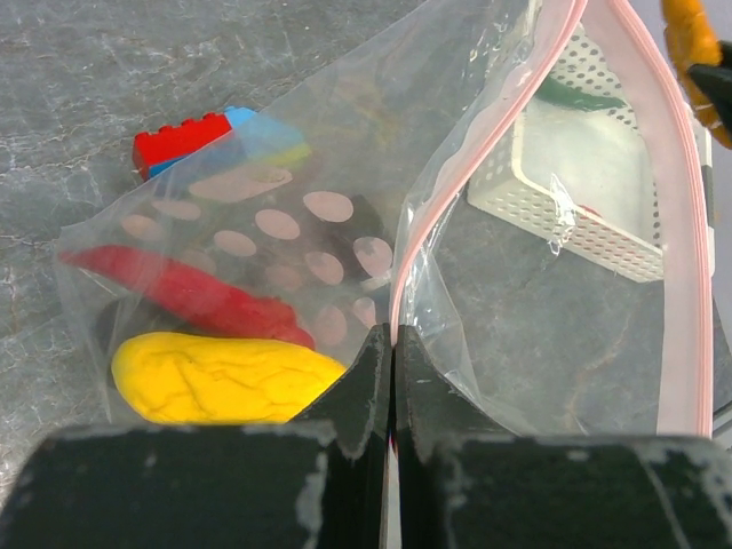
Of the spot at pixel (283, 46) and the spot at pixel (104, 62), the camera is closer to the spot at pixel (104, 62).
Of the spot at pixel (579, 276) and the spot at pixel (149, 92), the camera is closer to the spot at pixel (149, 92).
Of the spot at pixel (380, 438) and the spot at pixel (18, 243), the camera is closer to the spot at pixel (380, 438).
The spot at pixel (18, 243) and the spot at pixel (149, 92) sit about 14 cm from each other.
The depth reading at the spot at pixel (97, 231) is 33 cm.
